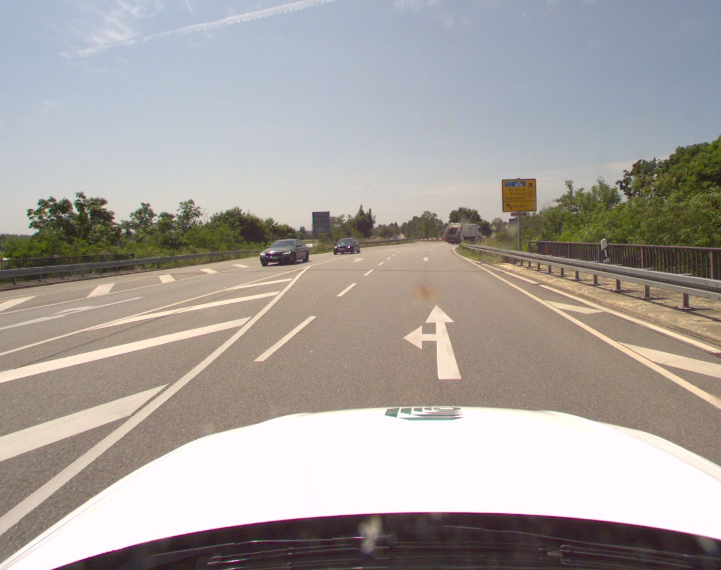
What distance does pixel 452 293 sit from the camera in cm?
1148

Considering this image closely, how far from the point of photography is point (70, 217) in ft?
115

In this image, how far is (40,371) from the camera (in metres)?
6.00

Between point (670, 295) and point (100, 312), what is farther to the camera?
point (100, 312)

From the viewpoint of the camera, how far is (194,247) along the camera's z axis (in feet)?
140

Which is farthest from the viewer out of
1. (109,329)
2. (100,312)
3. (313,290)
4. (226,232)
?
(226,232)

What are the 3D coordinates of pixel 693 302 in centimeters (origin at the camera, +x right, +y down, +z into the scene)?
(625, 36, 808)

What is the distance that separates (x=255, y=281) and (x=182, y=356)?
1023 cm

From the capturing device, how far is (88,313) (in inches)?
429

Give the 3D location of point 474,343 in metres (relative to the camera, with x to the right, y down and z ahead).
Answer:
(1.58, 0.77, 6.29)

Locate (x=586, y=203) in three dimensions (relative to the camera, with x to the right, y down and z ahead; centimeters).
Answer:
(1429, -504, 2730)

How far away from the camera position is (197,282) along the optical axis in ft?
59.0

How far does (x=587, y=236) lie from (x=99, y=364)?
21296 mm

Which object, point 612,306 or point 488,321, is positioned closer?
point 488,321

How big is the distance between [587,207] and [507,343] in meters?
25.3

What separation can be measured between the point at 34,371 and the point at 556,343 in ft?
20.8

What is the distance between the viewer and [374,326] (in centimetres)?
773

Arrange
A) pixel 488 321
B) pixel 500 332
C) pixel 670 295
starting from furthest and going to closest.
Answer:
pixel 670 295 → pixel 488 321 → pixel 500 332

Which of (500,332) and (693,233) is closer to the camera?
(500,332)

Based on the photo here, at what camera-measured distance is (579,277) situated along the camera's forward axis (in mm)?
13498

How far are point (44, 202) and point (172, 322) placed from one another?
34.5 metres

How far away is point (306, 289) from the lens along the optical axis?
13.4 metres

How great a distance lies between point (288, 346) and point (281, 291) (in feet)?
21.0
